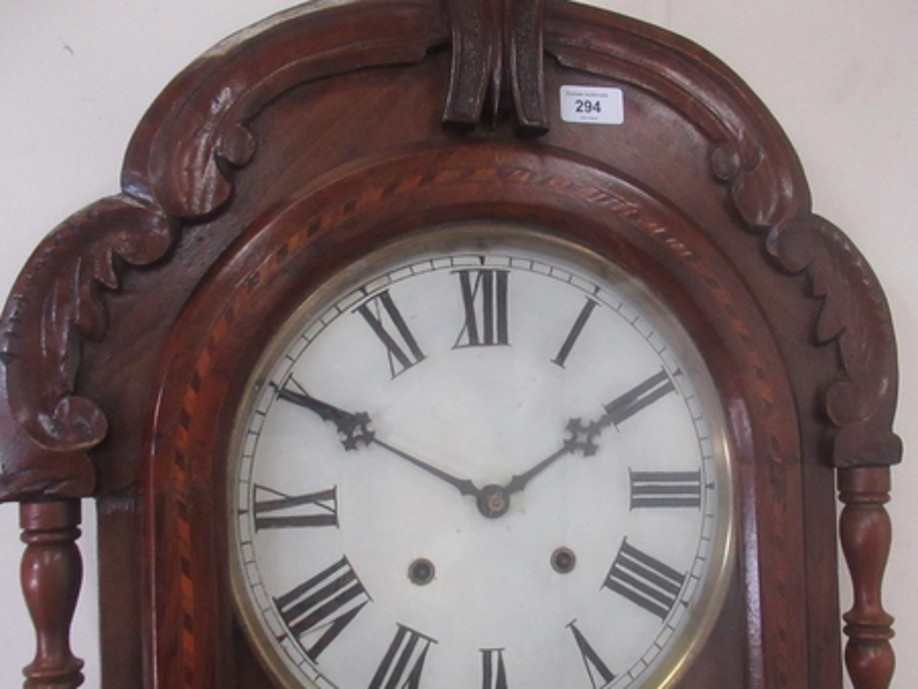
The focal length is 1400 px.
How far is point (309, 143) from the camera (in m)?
0.67
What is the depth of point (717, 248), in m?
0.69
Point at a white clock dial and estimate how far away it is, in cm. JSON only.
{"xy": [480, 503], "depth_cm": 67.6}
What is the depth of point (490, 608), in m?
0.67
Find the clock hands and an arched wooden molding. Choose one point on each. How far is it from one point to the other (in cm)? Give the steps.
Clock hands: at (464, 486), depth ≈ 67.6 cm
Arched wooden molding: at (486, 102), depth ≈ 67.3 cm
Difference in the image plane ≈ 18.5 cm
Depth difference = 67.6 - 67.3 = 0.3 cm
Straight-line distance = sqrt(difference in the image plane^2 + depth difference^2) = sqrt(18.5^2 + 0.3^2) = 18.5 cm
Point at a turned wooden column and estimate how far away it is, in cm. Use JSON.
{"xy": [868, 647], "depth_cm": 67.9}
